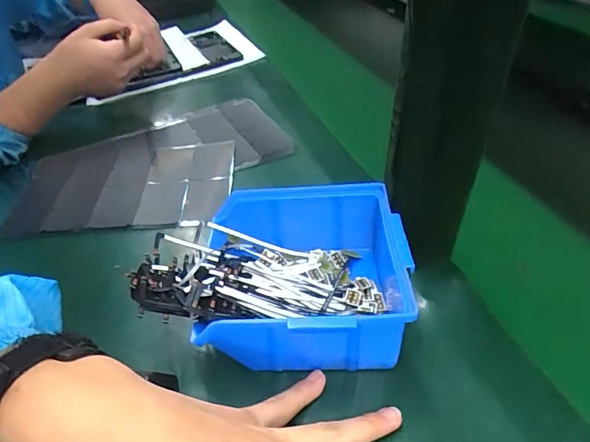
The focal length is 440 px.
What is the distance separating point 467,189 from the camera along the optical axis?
0.319 metres

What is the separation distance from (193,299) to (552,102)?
820 mm

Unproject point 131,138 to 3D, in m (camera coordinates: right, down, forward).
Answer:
(-0.208, -0.104, 0.545)

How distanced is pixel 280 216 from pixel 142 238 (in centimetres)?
14.2

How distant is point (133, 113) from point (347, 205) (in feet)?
1.282

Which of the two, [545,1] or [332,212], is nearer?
[332,212]

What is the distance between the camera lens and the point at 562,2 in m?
0.919

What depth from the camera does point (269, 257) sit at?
1.089ft

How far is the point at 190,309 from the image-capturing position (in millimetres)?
275

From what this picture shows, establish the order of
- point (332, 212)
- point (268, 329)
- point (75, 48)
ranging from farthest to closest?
point (75, 48), point (332, 212), point (268, 329)

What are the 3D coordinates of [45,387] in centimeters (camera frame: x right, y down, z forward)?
(-10.7, 7.2, 18.2)

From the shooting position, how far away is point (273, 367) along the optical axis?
293mm

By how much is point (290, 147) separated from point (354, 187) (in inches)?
7.55

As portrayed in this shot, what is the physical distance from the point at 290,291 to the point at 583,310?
22.8cm

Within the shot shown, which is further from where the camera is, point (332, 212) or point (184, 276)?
point (332, 212)

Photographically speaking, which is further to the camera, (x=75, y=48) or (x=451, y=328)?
(x=75, y=48)

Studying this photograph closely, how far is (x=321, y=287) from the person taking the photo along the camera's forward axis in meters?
0.332

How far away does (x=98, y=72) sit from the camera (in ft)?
1.796

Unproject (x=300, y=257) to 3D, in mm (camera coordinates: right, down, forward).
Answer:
(4, 30, 364)

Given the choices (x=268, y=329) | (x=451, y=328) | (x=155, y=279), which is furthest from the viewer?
(x=451, y=328)

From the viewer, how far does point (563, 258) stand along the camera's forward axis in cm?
39.5

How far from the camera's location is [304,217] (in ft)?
1.168

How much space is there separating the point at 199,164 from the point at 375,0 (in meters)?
0.766
